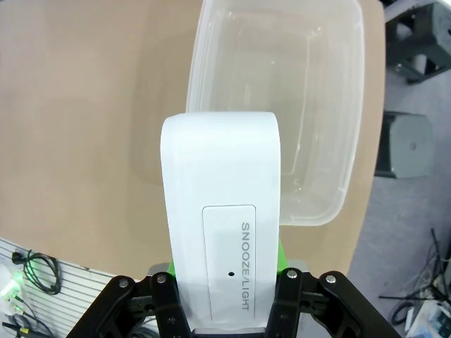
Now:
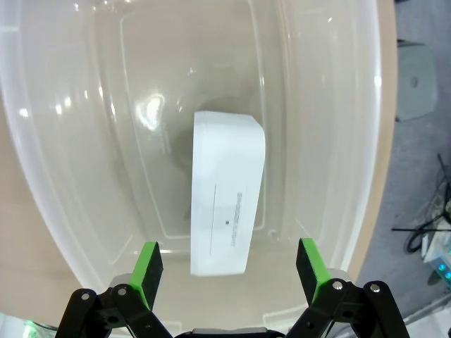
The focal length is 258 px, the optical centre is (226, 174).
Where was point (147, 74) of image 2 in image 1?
[245, 59]
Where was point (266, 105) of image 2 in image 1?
[305, 92]
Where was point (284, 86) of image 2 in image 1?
[316, 84]
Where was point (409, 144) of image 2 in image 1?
[404, 214]
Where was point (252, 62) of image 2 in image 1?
[302, 68]
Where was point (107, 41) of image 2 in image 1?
[228, 35]
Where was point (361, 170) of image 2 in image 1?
[354, 108]
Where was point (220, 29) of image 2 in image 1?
[288, 47]
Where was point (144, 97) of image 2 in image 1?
[240, 70]
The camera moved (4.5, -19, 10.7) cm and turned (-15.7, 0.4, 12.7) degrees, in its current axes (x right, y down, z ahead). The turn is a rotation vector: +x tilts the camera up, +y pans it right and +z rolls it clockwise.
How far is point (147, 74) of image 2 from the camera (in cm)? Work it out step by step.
In image 1: (245, 59)
Lens distortion: too large to triangulate
Depth by eye ~ 20.4 cm
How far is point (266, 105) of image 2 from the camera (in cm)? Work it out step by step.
In image 1: (305, 92)
Lens distortion: too large to triangulate
Depth by eye ~ 22.2 cm
